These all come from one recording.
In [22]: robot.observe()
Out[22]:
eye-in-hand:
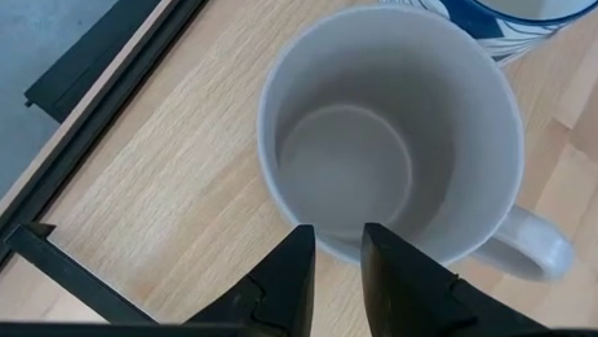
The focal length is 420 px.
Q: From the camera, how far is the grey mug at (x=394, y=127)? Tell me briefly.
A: I'd estimate 23.9 centimetres.
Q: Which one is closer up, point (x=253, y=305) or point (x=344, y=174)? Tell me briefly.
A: That would be point (x=253, y=305).
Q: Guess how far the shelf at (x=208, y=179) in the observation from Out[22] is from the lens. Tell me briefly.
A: I'd say 23.3 centimetres.
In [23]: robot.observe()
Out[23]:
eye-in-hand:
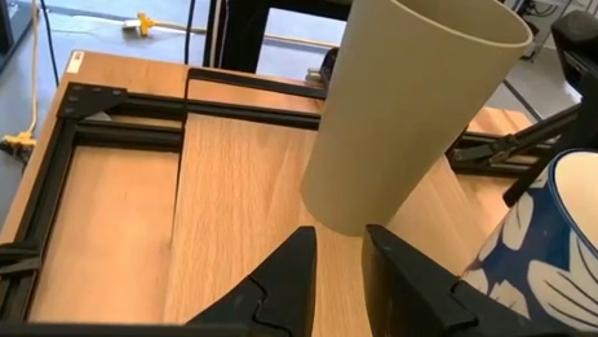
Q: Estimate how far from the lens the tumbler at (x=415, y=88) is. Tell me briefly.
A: About 17.1 centimetres from the camera.
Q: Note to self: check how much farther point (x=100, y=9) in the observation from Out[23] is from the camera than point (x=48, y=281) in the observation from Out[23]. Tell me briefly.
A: Roughly 191.7 centimetres.
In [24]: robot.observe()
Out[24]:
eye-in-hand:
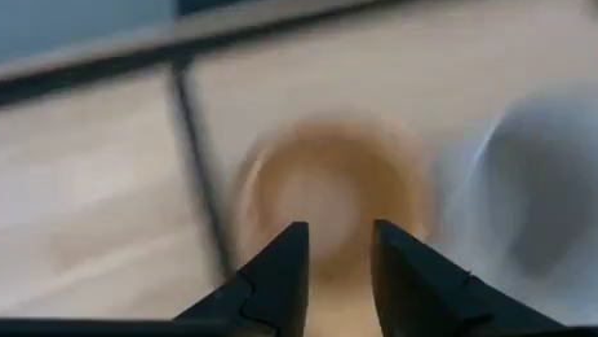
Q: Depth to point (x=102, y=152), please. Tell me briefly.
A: I'd estimate 36.9 centimetres.
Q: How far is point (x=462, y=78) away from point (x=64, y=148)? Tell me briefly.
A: Best guess: 40.6 centimetres.
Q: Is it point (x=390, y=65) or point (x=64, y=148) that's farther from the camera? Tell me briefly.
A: Point (x=390, y=65), I'd say.
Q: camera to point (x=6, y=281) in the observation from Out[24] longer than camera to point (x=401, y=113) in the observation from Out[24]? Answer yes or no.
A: no
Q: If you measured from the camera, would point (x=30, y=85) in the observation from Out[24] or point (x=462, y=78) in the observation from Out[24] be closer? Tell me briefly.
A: I'd say point (x=30, y=85) in the observation from Out[24].
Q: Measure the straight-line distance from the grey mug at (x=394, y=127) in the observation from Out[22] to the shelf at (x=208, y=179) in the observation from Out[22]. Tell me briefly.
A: It's about 10.9 centimetres.
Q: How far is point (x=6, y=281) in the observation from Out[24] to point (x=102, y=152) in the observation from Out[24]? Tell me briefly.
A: Approximately 12.8 centimetres.
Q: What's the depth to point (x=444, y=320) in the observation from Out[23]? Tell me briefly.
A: Its depth is about 5.9 centimetres.
